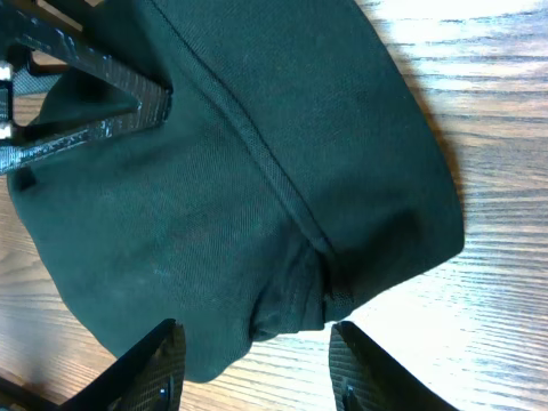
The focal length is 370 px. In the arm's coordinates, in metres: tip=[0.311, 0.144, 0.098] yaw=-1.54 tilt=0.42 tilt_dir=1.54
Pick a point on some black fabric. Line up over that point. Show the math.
Black fabric: pixel (232, 222)
Going straight down, the gripper lands at: (341, 203)
Gap right in the image ≈ -0.052 m
Gap up in the image ≈ -0.014 m
Image right, in the arm's axes = (cos(yaw), sin(yaw)) = (cos(-1.54), sin(-1.54)) = (0.031, -1.000)
Image up, in the arm's axes = (-sin(yaw), cos(yaw)) = (1.000, 0.031)
Move = gap right × image right + gap up × image up = -0.052 × (0.031, -1.000) + (-0.014) × (1.000, 0.031) = (-0.016, 0.052) m
New position = tip + move = (0.311, 0.144) + (-0.016, 0.052) = (0.295, 0.196) m
Length of the move = √((-0.016)² + 0.052²) = 0.054 m
Already lined up (within 0.02 m)? 0.054 ≥ 0.02, so no
